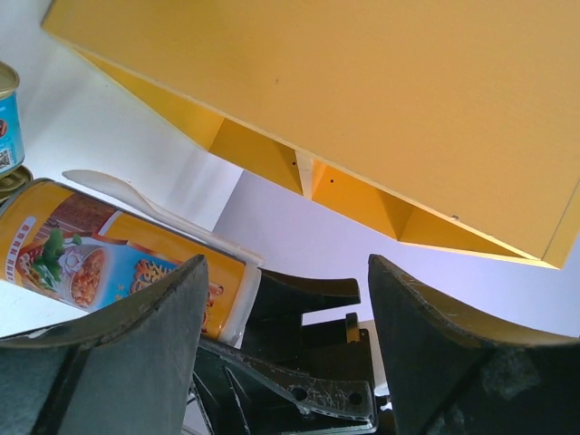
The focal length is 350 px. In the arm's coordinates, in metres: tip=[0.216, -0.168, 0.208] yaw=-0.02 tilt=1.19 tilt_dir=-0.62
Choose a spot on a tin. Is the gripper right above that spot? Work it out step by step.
Tin: pixel (11, 136)
Where the gripper would land: left of the picture
Error right in the picture ≈ -0.003 m
Error up in the picture ≈ -0.019 m
Picture right, in the arm's axes = (cos(yaw), sin(yaw)) = (cos(-0.02), sin(-0.02)) = (1.000, -0.020)
Picture up, in the arm's axes = (-sin(yaw), cos(yaw)) = (0.020, 1.000)
Move = error right × picture right + error up × picture up = -0.003 × (1.000, -0.020) + (-0.019) × (0.020, 1.000) = (-0.003, -0.019) m
New position = tip + move = (0.216, -0.168) + (-0.003, -0.019) = (0.213, -0.187) m
Distance to move = √((-0.003)² + (-0.019)²) = 0.019 m
Lined up (within 0.02 m)? 0.019 < 0.02, so yes
